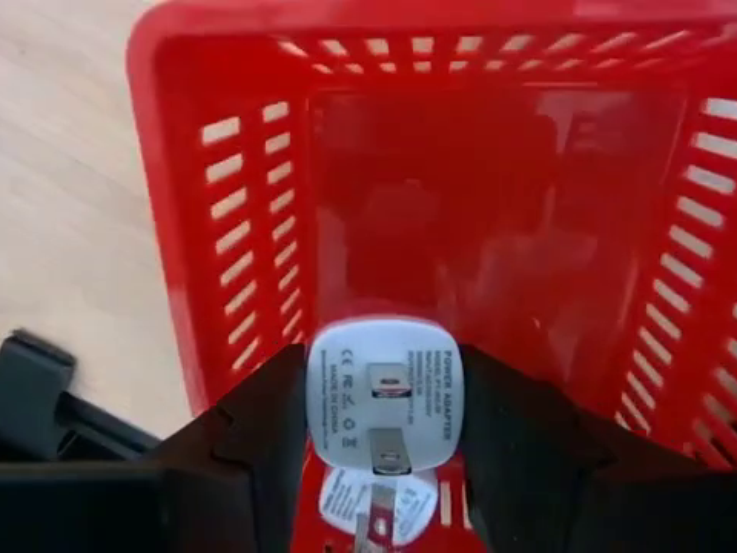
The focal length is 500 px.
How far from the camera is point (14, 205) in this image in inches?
5.81

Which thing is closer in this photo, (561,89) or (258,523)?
(258,523)

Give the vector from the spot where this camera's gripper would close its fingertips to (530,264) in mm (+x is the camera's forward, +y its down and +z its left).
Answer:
(28, -22, -41)

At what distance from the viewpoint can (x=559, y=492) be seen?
0.214 ft

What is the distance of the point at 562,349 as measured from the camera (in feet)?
0.489

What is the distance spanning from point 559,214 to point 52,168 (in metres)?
0.144

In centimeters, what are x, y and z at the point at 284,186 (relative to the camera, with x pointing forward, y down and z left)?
(12.1, -2.2, 2.1)

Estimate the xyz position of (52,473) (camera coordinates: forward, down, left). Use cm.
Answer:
(3.3, 1.4, 2.2)

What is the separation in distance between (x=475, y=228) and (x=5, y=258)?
5.96 inches

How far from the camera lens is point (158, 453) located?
0.060 metres

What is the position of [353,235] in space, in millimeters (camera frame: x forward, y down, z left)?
(137, -11, 4)

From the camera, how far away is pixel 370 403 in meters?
0.089

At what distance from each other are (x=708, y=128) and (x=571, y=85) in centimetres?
3.0

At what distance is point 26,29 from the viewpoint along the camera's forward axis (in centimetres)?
12.5

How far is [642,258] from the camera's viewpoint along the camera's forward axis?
13.4 cm

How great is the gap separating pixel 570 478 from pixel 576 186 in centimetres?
8.4

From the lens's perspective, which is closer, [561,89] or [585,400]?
[561,89]

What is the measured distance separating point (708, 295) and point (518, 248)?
43mm

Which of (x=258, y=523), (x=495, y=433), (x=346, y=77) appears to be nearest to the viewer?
(x=258, y=523)

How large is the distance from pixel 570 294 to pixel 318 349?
8.3 centimetres

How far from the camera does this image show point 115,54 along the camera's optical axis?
0.125 meters

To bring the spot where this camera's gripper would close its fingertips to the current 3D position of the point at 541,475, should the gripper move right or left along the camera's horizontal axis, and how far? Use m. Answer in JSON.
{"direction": "right", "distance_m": 0.022}

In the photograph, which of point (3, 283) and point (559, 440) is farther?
point (3, 283)

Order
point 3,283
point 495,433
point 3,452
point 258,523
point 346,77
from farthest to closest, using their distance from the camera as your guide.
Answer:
point 3,452 > point 3,283 > point 346,77 > point 495,433 > point 258,523

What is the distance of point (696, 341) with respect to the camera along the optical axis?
12.2 centimetres

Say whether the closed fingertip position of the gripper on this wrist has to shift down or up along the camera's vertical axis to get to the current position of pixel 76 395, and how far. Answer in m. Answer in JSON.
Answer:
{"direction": "down", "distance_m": 0.026}

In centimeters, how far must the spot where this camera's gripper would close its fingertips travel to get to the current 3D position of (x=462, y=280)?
4.4
